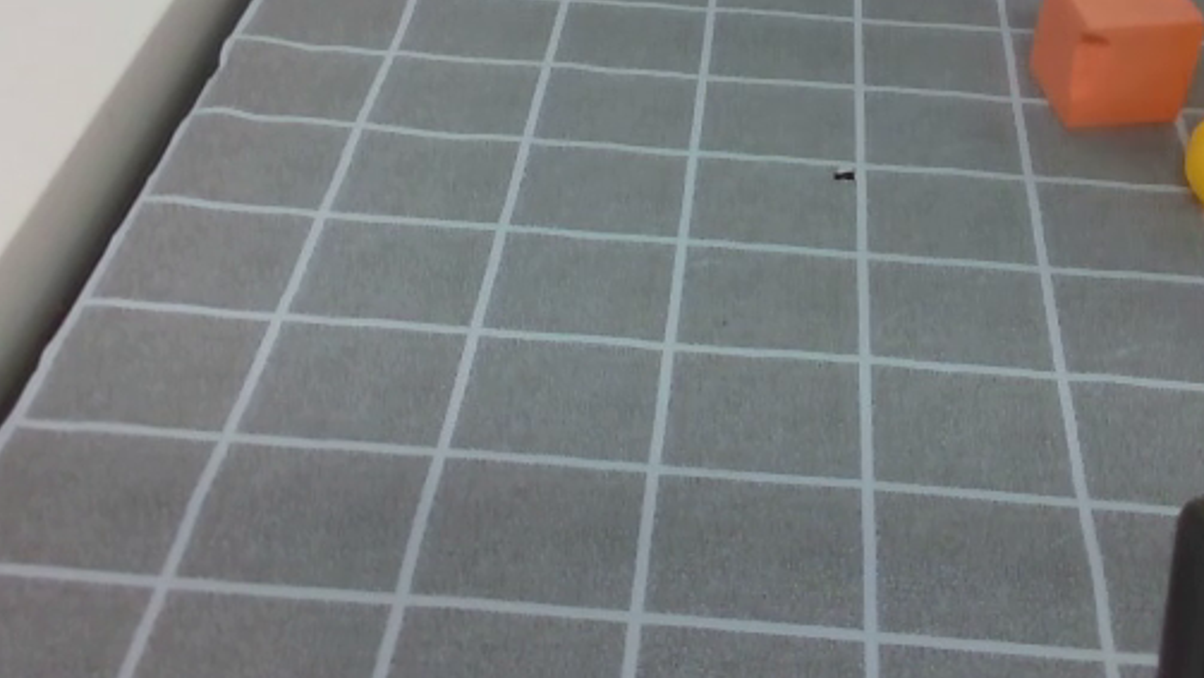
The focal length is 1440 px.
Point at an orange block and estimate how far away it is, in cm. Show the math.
Pixel: (1116, 39)
Edge pixels: (1032, 44), (1200, 44)
Size in pixels = 1200 - 1032 = 168 px
Real size ≈ 5.1 cm
Depth = focal length × real size / size in pixels = 1440 × 5.1 / 168 = 43.7 cm
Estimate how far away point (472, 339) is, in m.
0.368
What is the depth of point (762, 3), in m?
0.496
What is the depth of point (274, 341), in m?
0.366
